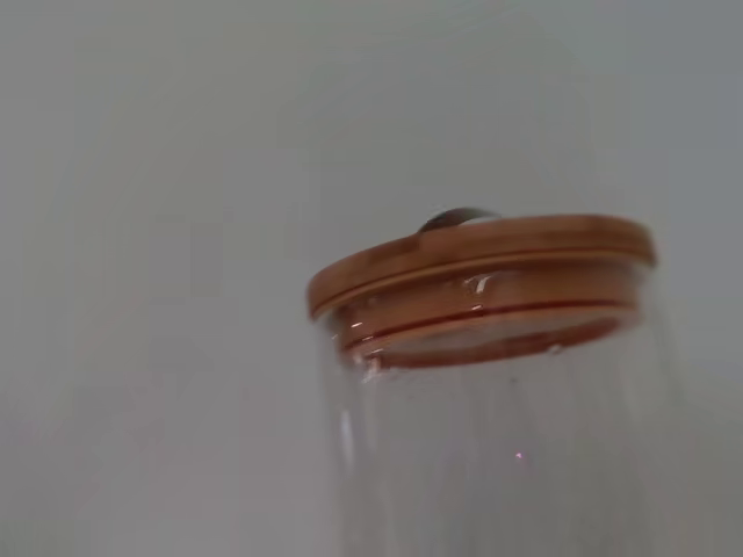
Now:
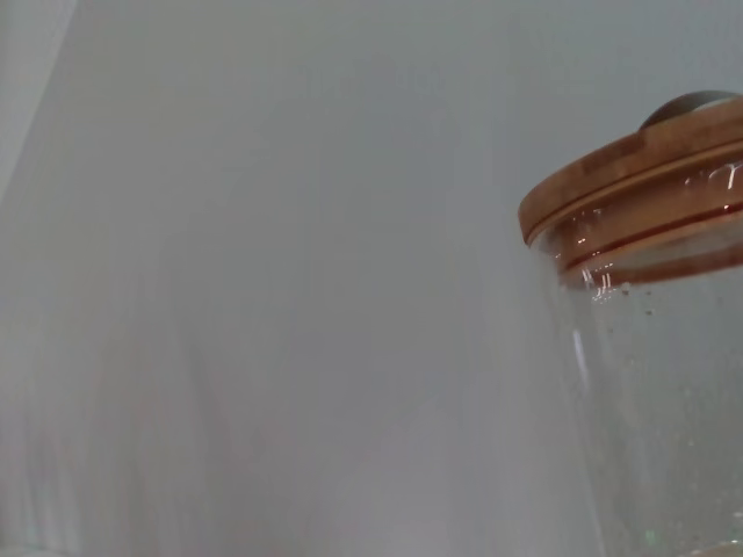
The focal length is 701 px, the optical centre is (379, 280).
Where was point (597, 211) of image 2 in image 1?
[372, 300]
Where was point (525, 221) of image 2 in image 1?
[312, 298]
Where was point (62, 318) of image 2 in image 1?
out of view
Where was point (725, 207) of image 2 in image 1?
[477, 311]
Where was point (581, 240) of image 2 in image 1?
[356, 324]
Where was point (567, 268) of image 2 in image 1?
[345, 348]
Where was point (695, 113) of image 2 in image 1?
[461, 227]
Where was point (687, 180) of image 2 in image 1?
[449, 283]
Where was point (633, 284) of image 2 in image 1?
[400, 369]
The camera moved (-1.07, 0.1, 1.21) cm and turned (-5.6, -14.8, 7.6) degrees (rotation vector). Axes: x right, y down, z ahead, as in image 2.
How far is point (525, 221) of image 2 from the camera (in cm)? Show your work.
Match in image 1: (312, 298)
Lens distortion: small
Corrected for the turn = (312, 298) rotated by (5.6, 14.8, -7.6) degrees = (492, 226)
Parallax in x = 492 - 525 = -33 px
Pixels from centre = 492 - 379 = 113 px
Depth = (focal length × move right - pixels from centre × move ahead) / parallax = (701 × (-1.07) - 113 × 1.21) / (-33) = (-750.07 - 136.73) / (-33) = -886.8 / (-33) = 26.9 cm
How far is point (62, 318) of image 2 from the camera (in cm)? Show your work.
Match in image 1: out of view, so can't triangulate
Estimated depth ≈ 145.5 cm
